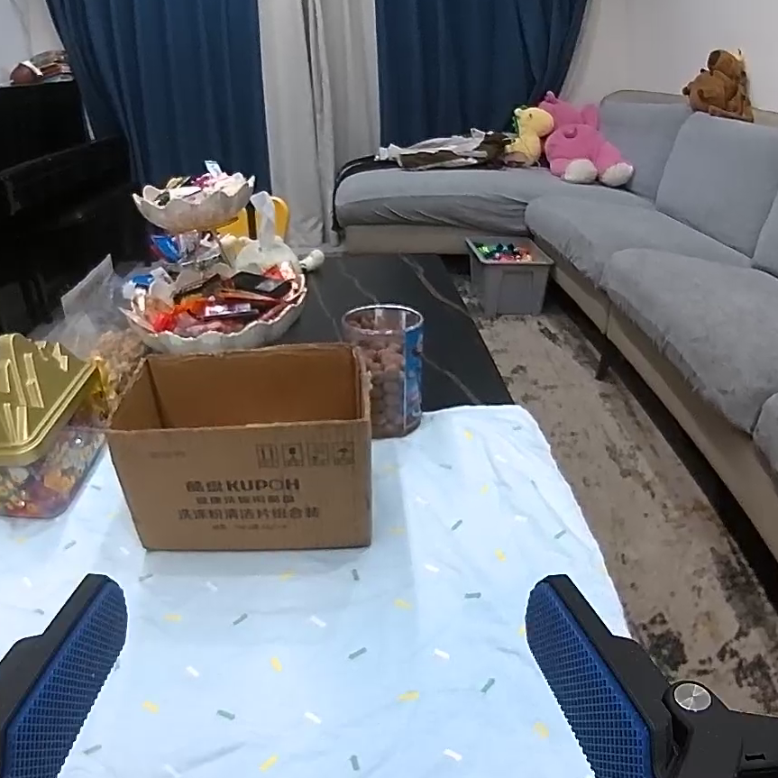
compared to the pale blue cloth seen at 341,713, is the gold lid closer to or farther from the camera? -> Farther.
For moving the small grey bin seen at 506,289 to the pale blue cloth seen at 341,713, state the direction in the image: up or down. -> Down.
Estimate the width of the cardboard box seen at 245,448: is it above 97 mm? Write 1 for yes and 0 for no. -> 1
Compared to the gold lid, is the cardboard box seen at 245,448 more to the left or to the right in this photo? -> Right.
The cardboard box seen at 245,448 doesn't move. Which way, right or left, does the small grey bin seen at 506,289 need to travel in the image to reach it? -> Left.
